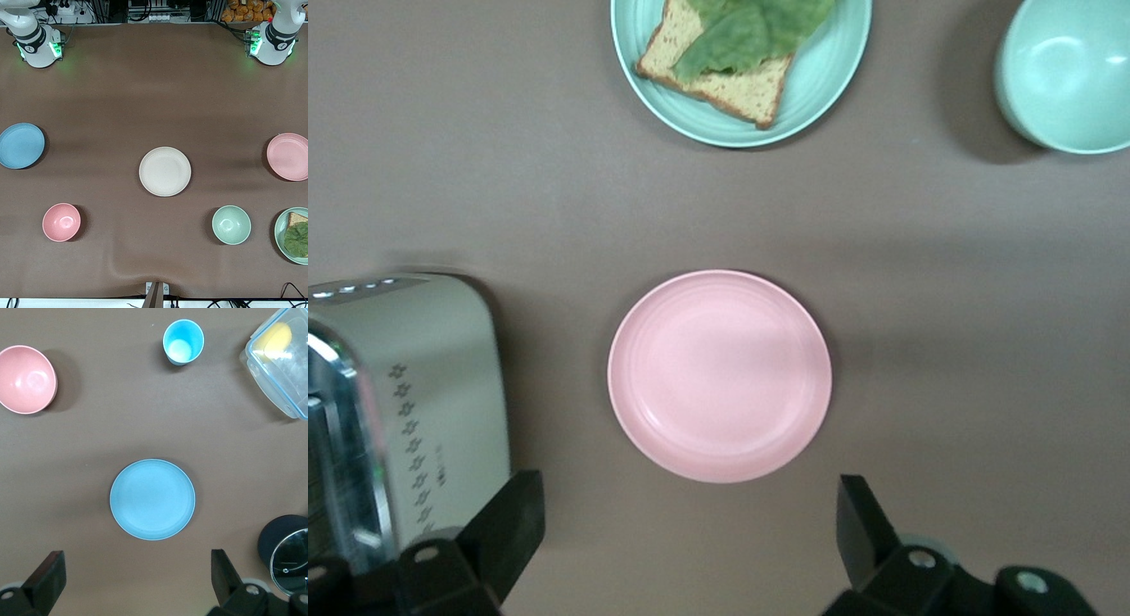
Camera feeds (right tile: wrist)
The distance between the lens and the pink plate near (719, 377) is 46.3cm.
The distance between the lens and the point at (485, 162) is 43.1cm.
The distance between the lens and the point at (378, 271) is 45.6cm.
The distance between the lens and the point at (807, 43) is 39.3cm.
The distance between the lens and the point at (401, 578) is 9.8cm.
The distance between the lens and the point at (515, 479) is 14.2cm.
